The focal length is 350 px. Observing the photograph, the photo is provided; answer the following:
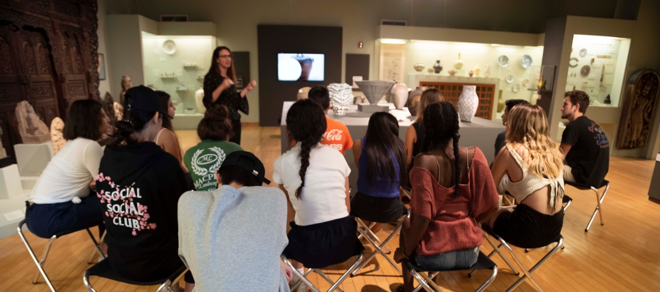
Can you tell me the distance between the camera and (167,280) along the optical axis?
1547 mm

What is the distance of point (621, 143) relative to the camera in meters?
6.31

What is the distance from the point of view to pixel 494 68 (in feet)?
29.0

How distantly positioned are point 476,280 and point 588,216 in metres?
2.00

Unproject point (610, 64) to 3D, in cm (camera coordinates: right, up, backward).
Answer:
(522, 152, -658)

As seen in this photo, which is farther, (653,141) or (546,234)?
(653,141)

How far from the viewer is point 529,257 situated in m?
2.77

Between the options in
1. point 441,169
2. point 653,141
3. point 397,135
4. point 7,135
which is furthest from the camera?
point 653,141

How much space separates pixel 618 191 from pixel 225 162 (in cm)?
502

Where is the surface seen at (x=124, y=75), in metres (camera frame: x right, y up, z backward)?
(-3.98, 1.37, -6.86)

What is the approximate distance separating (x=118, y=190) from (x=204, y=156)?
62 cm

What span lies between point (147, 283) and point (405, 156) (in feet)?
5.21

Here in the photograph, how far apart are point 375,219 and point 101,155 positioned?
1.68 metres

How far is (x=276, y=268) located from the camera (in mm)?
1104

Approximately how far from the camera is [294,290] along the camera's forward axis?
2.18 m

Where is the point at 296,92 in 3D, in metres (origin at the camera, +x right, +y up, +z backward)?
(-0.82, 1.30, -8.62)

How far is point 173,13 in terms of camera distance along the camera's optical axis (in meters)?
8.09

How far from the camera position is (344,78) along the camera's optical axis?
8742mm

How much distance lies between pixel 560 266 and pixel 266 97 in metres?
7.09

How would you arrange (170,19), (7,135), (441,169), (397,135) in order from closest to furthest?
(441,169)
(397,135)
(7,135)
(170,19)

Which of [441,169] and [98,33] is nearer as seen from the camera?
[441,169]

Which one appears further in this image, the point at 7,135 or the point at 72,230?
the point at 7,135

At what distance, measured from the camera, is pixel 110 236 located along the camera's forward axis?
5.25ft
